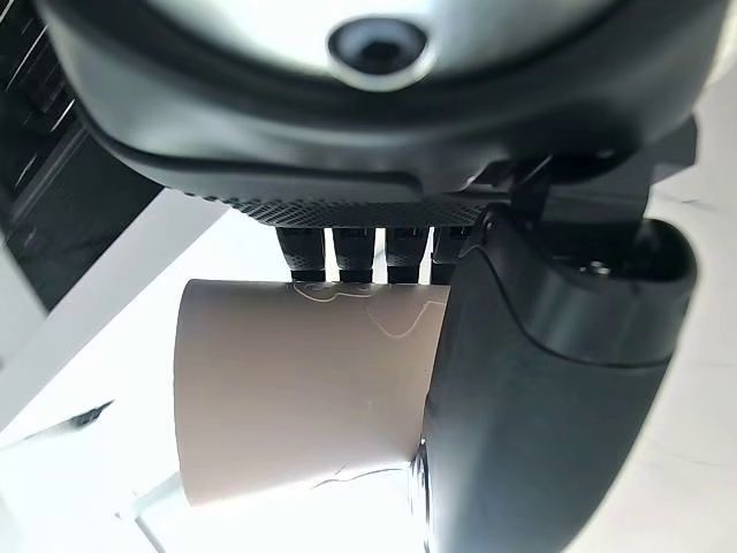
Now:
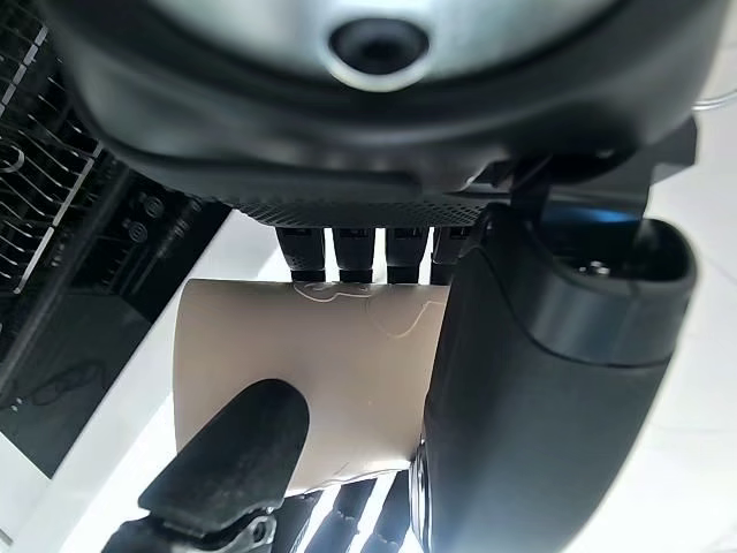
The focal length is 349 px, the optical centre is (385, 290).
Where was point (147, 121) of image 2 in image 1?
on the gripper
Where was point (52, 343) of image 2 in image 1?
[61, 196]
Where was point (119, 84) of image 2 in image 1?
on the gripper
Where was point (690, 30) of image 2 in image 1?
on the gripper
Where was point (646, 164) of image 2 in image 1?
on the gripper
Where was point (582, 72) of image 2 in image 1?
on the gripper
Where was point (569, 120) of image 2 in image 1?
on the gripper
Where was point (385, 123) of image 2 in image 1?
on the gripper
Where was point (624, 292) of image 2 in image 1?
on the gripper
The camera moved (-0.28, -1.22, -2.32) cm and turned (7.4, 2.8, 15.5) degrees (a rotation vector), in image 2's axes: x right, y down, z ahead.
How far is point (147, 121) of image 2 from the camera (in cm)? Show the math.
Same point in image 1: it moves with the camera, so can't triangulate
Depth by eye: about 5.3 cm
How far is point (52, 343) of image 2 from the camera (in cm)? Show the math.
Same point in image 1: (61, 196)
Lens distortion: small
With the camera's turn undone = (61, 196) rotated by (-7.4, -2.8, -15.5) degrees = (23, 334)
Parallax in x = 23 - 52 = -29 px
Pixels from centre = 23 - 385 = -362 px
Depth = (focal length * move right - pixels from centre * move ahead) / parallax = (349 * (-0.28) - (-362) * (-2.32)) / (-29) = (-97.72 - 839.84) / (-29) = -937.56 / (-29) = 32.3 cm
